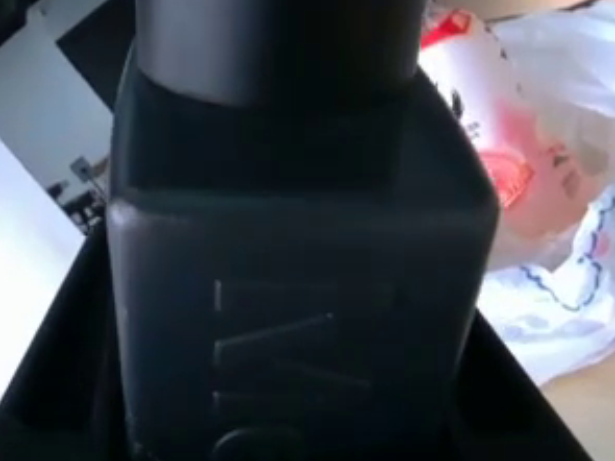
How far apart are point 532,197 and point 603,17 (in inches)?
5.08

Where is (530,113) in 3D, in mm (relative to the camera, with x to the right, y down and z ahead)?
(154, -82, 515)

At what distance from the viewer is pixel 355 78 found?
0.070 meters

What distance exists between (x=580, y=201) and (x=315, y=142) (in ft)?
1.630

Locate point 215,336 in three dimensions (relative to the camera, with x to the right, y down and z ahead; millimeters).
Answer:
(-9, 11, 67)

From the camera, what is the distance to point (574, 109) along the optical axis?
541mm

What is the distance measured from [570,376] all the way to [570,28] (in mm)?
258

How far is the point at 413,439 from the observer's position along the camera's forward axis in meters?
0.079

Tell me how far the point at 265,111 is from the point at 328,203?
0.044 ft

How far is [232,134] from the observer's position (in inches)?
2.61

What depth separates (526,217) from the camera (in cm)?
53.6

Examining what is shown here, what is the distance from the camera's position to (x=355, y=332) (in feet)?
0.224

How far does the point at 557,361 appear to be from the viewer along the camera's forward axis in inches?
15.24

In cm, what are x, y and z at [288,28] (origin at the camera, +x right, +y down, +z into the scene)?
(-0.2, -1.9, 6.6)

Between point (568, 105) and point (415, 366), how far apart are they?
510mm

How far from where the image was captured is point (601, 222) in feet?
1.219

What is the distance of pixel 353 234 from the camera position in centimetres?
6.3
